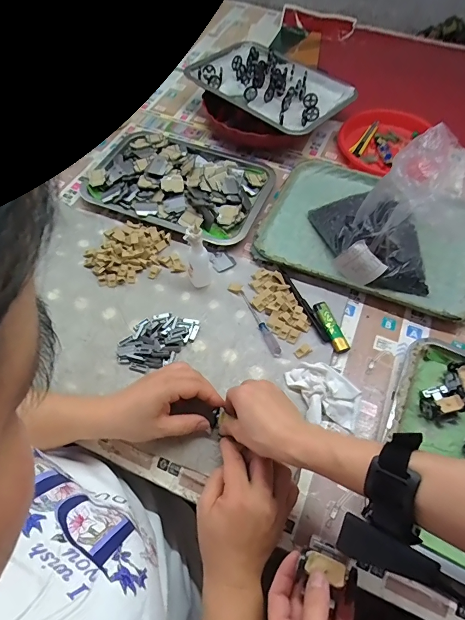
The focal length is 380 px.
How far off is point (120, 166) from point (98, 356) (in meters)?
0.37

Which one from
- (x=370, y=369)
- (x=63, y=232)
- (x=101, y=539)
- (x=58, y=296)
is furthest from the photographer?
(x=63, y=232)

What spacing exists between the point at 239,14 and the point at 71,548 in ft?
4.47

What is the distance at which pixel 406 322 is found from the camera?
551 millimetres

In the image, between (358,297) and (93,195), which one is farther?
(93,195)

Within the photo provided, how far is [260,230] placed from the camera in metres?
0.62

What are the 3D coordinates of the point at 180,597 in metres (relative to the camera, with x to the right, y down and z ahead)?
(-0.059, 0.329, 0.433)

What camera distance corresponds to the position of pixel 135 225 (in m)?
0.64

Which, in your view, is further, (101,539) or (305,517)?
(305,517)

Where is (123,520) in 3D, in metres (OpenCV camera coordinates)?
(-0.087, 0.167, 0.300)

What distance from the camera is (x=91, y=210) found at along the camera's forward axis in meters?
0.67

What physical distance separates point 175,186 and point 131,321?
0.26 meters

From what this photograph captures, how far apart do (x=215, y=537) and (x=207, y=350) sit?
230 millimetres

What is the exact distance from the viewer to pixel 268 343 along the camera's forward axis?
0.52 m

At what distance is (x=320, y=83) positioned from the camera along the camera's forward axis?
0.79 meters

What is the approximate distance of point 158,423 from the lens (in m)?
0.41

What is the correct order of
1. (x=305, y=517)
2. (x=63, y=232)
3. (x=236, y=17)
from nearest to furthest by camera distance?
(x=305, y=517) → (x=63, y=232) → (x=236, y=17)

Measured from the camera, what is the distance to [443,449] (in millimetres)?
450

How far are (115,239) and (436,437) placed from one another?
1.763ft

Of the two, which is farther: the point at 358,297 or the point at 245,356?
the point at 358,297

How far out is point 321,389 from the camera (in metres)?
0.46

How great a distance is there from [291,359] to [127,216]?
1.230 ft

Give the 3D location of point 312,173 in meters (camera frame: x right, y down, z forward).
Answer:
(0.151, -0.258, 0.714)
